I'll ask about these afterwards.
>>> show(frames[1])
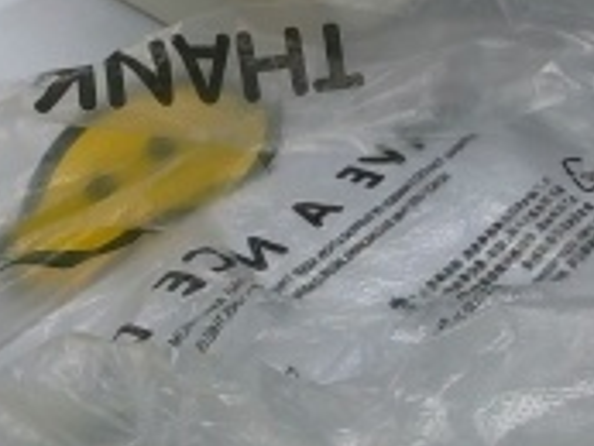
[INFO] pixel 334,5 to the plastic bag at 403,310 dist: 0.12 m
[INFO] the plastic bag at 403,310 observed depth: 0.22 m
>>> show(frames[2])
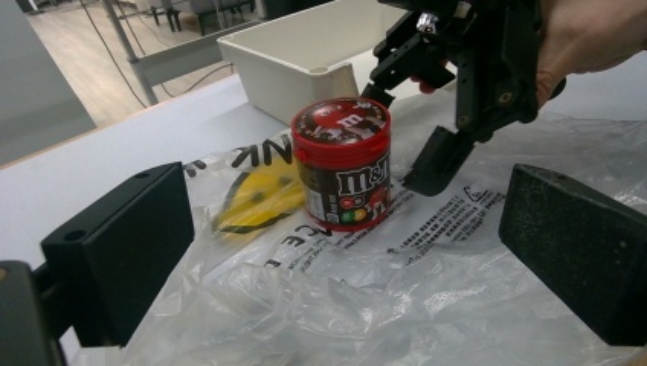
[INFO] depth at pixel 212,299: 0.16 m
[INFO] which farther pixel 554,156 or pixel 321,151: pixel 554,156
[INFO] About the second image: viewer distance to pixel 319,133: 0.20 m
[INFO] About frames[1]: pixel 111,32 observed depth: 0.36 m
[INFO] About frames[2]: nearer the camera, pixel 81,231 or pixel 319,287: pixel 81,231
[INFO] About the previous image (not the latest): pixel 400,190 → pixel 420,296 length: 0.05 m
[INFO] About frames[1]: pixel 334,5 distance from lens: 0.28 m
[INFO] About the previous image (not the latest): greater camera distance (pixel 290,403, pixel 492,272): pixel 492,272
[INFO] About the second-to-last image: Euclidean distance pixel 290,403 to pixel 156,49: 0.15 m
